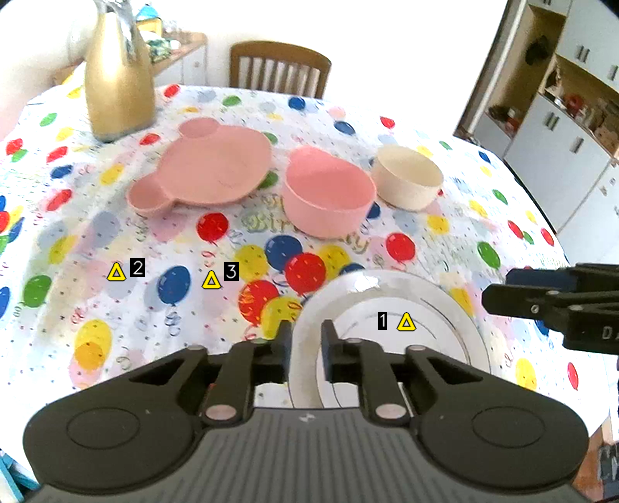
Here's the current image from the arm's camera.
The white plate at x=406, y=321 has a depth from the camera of twenty-seven centimetres.
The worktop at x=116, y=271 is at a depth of twenty-seven centimetres.
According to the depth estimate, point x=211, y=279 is twenty-nine centimetres from the camera.
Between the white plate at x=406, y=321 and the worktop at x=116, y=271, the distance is thirty-one centimetres.
